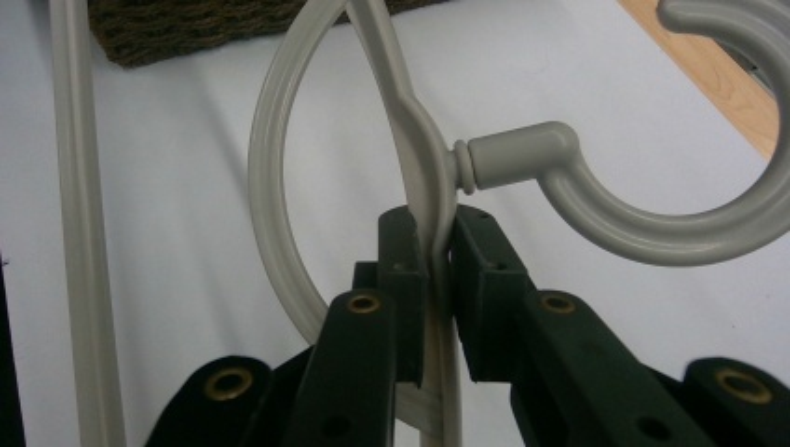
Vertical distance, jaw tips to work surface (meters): 0.12
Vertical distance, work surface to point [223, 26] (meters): 0.02
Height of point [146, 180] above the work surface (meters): 0.00
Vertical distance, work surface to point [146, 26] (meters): 0.03
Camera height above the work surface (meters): 0.23
